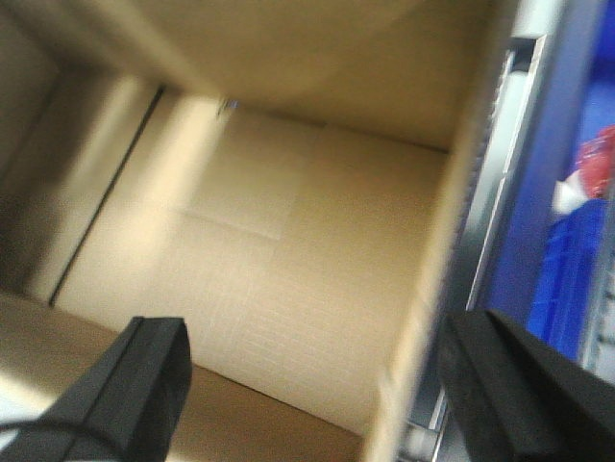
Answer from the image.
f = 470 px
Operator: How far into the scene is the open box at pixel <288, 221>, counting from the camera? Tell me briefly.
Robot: That's 15.6 in.
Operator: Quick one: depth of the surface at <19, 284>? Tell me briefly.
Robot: About 17.6 in.
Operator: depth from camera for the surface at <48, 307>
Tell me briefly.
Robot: That's 16.8 in.
